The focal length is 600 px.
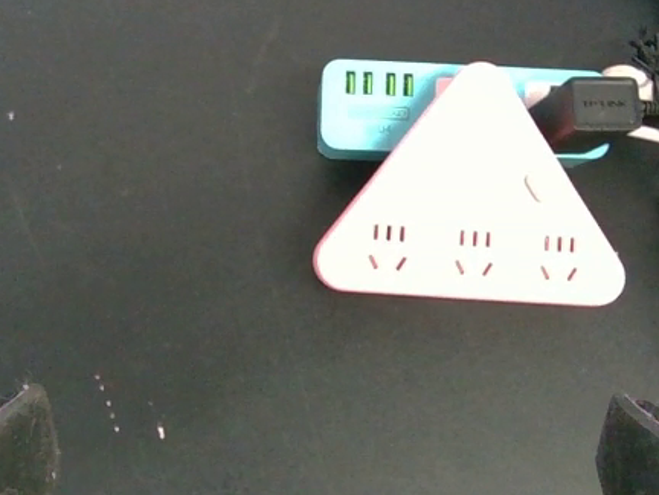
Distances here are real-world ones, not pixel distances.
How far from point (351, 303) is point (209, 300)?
0.239 ft

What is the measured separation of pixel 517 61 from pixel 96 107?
26.6cm

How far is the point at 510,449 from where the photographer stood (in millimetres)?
288

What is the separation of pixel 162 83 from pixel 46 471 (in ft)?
0.999

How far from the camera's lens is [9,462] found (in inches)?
3.26

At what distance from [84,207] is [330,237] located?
0.140m

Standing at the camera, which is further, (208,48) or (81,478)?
(208,48)

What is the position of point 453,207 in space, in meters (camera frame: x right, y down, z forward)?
(0.060, -0.020, 0.289)

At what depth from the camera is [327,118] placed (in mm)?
315

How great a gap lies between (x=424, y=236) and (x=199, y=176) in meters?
0.133

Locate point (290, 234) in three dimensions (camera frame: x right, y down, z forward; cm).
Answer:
(-2.1, -0.7, 32.6)

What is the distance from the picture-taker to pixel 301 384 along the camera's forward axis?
29.4 centimetres

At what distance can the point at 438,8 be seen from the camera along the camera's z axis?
40.0 cm

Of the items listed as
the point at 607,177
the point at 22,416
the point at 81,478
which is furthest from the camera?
the point at 607,177

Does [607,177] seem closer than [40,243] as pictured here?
No

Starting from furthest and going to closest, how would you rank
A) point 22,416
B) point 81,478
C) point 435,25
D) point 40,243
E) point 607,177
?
point 435,25 → point 607,177 → point 40,243 → point 81,478 → point 22,416

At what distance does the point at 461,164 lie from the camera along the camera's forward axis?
289 millimetres

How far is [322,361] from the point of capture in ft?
0.982

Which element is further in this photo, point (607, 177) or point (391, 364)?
point (607, 177)

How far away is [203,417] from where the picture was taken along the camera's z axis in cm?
28.5

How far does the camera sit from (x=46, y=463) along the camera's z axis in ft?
0.311

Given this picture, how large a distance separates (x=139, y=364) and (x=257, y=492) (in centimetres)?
8.3

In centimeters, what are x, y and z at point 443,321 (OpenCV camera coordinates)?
(5.9, 3.8, 31.1)
